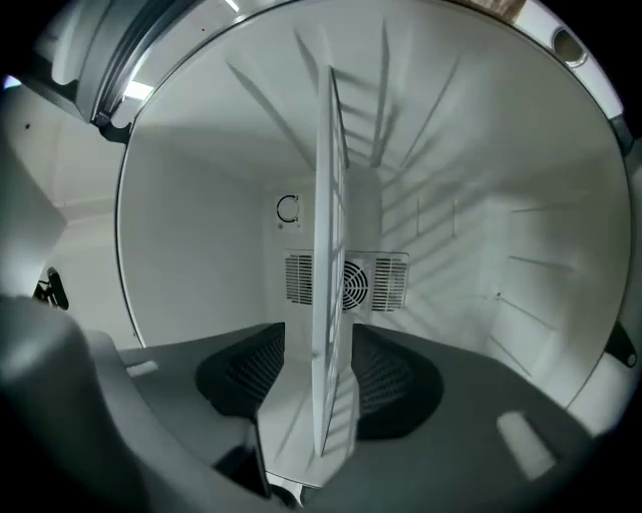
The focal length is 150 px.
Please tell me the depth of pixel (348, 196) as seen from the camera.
21.4 cm
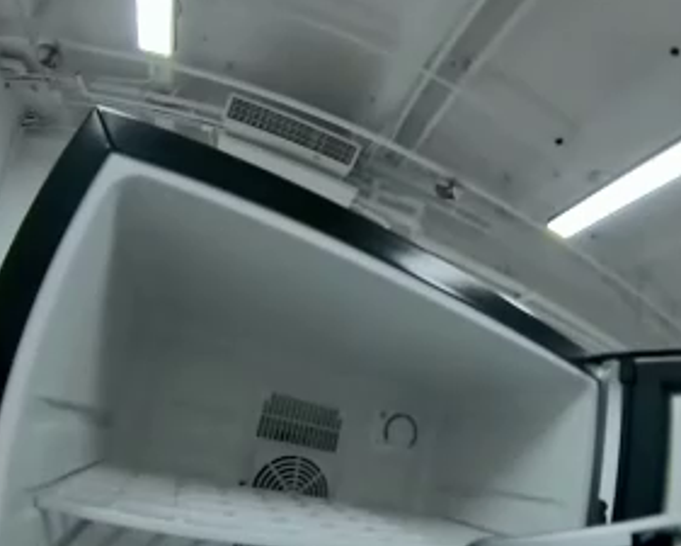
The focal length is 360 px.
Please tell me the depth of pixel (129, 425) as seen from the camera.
27.4 cm
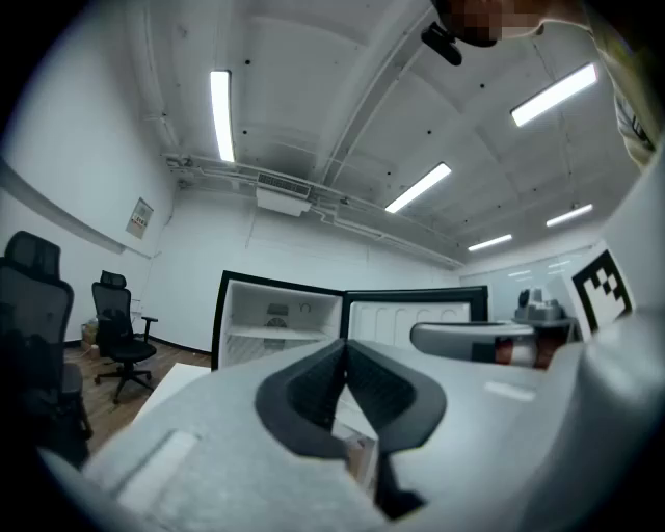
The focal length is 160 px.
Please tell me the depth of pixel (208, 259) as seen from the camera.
239.7 cm
